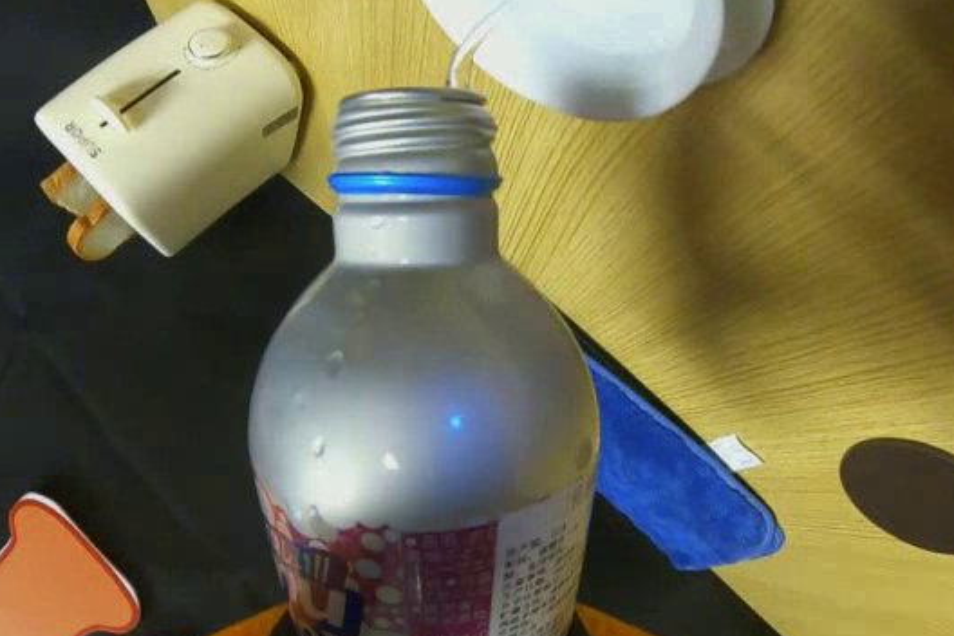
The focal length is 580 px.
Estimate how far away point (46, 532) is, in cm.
49.0
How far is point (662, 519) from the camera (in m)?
0.54
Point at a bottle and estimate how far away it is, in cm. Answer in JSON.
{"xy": [420, 412], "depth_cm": 8.5}
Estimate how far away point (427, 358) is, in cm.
8.7
